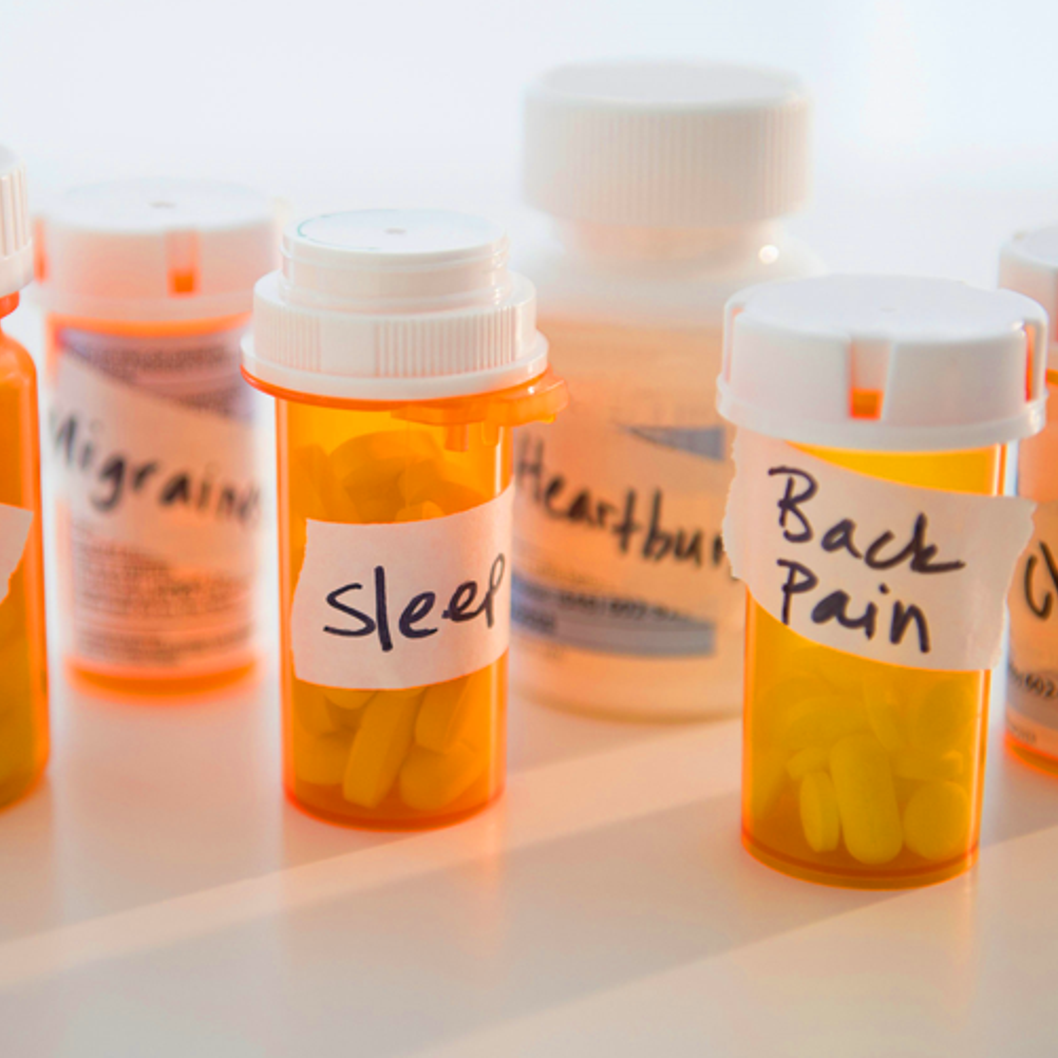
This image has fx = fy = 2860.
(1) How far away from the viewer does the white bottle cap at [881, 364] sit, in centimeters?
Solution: Around 36cm
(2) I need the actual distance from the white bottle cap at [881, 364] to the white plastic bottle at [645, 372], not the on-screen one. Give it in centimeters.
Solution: Around 7cm
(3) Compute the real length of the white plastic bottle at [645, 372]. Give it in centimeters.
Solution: Around 10cm
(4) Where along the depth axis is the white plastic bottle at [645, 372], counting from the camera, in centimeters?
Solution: Around 42cm
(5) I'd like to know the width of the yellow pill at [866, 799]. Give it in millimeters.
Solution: Around 8mm
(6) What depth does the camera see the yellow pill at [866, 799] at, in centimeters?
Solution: Around 38cm
